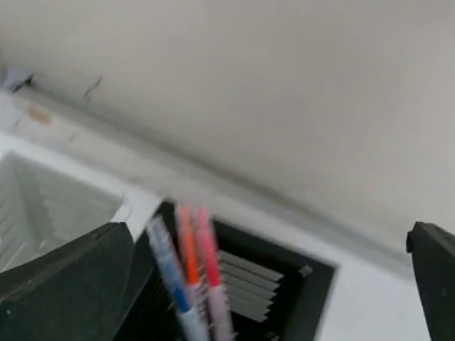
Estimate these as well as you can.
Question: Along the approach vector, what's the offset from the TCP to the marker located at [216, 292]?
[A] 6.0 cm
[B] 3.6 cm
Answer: B

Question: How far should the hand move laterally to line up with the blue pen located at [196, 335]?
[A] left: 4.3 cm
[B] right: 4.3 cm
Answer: A

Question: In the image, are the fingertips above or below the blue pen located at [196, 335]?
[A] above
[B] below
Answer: A

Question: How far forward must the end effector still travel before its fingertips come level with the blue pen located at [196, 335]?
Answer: 1.5 cm

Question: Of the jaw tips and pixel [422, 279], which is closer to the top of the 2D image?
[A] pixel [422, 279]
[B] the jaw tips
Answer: B

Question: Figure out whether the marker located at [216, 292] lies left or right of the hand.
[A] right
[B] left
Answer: B

